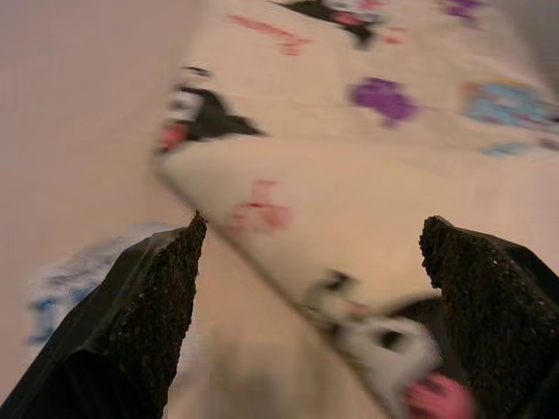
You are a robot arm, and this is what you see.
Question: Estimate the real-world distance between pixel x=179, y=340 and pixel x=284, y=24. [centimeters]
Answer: 62.8 cm or so.

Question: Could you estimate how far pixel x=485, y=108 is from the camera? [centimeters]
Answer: That's 50.8 cm.

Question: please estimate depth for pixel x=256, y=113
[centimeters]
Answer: Around 46.2 cm.

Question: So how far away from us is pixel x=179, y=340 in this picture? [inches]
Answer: It's 3.5 in away.

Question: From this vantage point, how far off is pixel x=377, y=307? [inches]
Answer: I'd say 10.7 in.

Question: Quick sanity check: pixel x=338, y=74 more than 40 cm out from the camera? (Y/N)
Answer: Y.

